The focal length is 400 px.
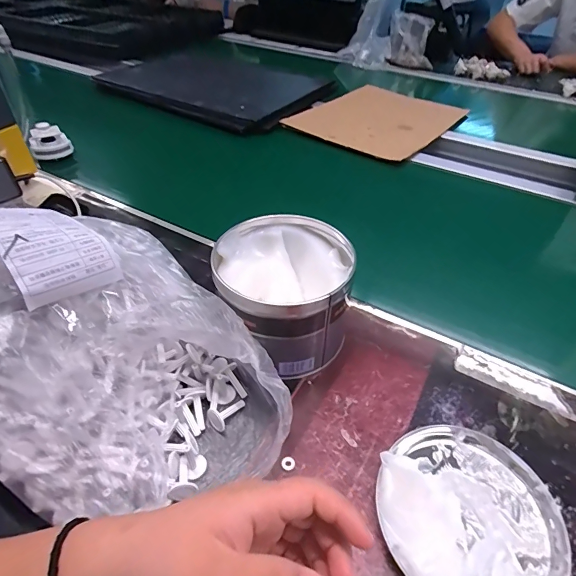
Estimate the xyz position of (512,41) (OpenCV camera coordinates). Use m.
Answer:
(0.737, -0.809, 1.305)

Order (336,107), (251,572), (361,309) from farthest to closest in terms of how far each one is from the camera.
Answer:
(336,107)
(361,309)
(251,572)

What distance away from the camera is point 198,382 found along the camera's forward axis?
365 mm

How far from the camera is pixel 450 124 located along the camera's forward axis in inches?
33.84

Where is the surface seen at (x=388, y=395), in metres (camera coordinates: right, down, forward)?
(0.093, 0.100, 0.370)

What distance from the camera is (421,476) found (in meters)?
0.287

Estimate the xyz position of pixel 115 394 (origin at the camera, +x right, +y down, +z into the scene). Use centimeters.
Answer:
(-13.7, 8.5, 31.5)

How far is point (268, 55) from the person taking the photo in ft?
4.953

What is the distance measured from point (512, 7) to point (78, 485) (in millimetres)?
1746

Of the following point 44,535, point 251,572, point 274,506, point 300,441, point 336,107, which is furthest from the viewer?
point 336,107

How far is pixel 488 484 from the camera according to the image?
1.025 feet

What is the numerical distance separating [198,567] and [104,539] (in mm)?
57

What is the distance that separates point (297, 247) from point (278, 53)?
4.539 ft

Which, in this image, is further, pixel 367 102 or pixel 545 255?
pixel 367 102

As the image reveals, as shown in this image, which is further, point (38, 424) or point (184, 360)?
point (184, 360)

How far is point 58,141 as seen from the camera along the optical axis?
68.9 cm

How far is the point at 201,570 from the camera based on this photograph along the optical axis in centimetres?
17.9

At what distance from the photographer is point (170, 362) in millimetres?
355

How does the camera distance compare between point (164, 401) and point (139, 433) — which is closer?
point (139, 433)

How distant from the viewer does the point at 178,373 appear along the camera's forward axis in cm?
35.4

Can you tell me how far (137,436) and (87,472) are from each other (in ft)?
0.128

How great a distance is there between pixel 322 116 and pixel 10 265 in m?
0.745

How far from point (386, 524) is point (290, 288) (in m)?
0.217
